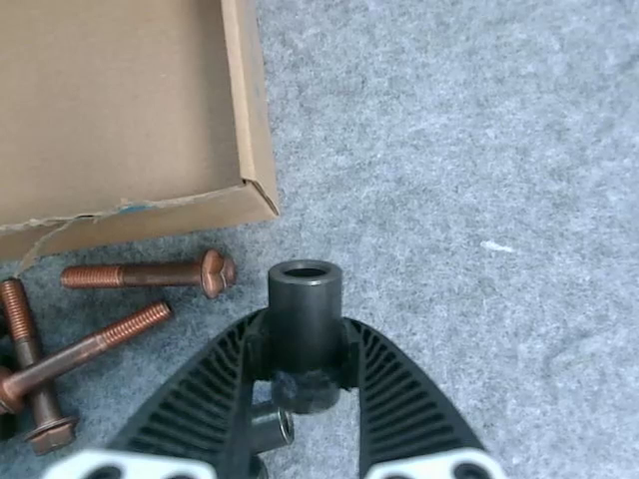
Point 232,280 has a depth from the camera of 7.5 in.
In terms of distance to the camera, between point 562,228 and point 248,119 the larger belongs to point 562,228.
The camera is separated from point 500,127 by 8.0 in.
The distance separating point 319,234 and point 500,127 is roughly 3.7 in.
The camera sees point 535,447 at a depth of 7.0 in.
